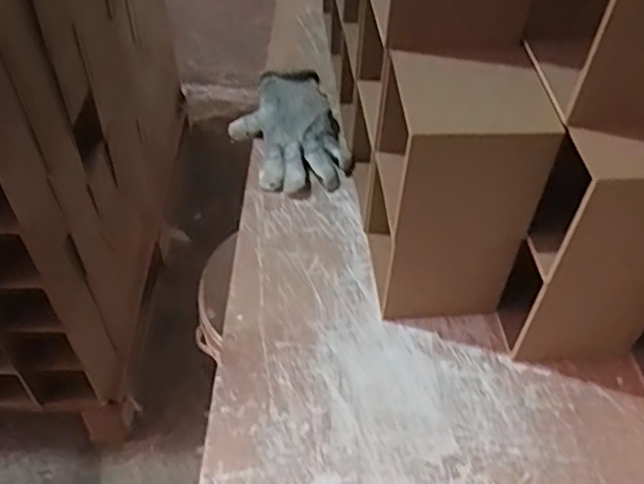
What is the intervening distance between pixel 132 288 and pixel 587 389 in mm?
1040

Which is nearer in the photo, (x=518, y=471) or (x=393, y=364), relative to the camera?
(x=518, y=471)

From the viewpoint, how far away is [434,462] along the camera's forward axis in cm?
52.0

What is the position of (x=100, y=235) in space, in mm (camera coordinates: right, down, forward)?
(-420, -12, 1256)

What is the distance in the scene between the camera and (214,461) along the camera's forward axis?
51.7 centimetres

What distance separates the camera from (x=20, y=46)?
80.3cm

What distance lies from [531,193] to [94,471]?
105.5 cm

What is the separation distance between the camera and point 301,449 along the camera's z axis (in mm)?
526

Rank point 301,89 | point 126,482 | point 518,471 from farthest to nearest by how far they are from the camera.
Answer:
point 126,482 → point 301,89 → point 518,471

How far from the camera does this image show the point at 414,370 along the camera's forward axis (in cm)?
57.4

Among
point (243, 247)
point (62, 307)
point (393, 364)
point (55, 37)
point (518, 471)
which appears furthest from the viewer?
point (62, 307)

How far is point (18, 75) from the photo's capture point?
825 mm

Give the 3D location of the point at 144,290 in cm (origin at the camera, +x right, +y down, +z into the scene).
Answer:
(-38.6, 10.7, 143.9)

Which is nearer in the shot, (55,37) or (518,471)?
(518,471)

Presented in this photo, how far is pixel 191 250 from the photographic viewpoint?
5.369ft

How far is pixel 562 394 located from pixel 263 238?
1.044 feet

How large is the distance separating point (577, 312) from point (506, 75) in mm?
197

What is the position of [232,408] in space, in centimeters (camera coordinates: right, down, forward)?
(-7.4, 13.8, 54.9)

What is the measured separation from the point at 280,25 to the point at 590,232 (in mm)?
613

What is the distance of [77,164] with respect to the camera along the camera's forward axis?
1.098 m

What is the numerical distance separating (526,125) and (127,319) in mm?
1115

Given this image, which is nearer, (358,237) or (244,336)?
(244,336)

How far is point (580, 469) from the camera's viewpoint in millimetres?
523
